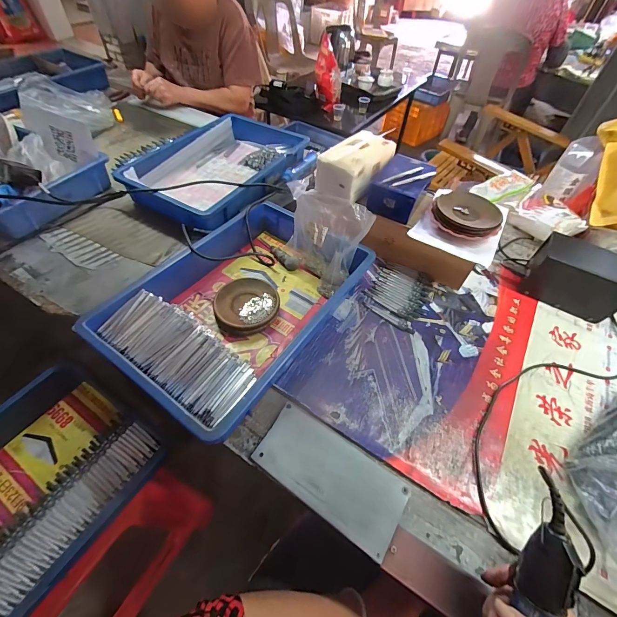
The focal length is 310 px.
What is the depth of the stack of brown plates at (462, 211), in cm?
60.1
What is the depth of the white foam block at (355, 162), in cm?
65.1
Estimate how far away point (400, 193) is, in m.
0.605
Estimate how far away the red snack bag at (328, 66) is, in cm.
142.0
